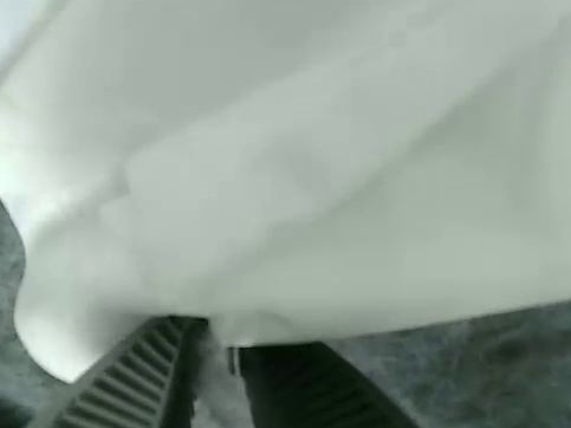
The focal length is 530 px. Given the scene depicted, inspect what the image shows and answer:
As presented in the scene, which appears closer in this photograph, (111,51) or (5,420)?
(111,51)

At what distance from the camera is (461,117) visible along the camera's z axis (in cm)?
14.5

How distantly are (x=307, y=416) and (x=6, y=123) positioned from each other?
3.77 inches

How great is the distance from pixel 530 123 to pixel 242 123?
0.078 m

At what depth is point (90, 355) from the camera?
15.3 centimetres

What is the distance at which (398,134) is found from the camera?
0.143m

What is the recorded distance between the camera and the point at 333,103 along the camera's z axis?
0.136 m

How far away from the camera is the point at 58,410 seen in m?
0.106

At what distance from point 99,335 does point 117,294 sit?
0.57 inches

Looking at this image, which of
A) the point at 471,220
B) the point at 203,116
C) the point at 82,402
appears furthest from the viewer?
the point at 471,220

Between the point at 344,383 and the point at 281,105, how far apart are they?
0.224ft

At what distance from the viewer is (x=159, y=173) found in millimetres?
137

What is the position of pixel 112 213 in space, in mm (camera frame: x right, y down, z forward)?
(-46, 0, 140)

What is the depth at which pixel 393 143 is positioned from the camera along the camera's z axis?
14.4 cm

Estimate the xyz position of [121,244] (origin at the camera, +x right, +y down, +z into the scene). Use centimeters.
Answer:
(-4.5, 0.8, 14.3)

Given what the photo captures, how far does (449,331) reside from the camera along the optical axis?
0.149m

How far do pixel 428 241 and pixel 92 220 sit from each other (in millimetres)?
95

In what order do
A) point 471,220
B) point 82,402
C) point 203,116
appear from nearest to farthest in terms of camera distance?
point 82,402 < point 203,116 < point 471,220

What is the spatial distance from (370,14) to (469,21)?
0.082 feet

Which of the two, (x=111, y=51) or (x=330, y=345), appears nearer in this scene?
(x=111, y=51)

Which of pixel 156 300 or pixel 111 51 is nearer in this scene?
pixel 111 51

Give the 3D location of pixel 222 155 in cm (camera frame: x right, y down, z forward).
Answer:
(-1.6, -1.5, 13.8)

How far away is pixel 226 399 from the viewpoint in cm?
15.1
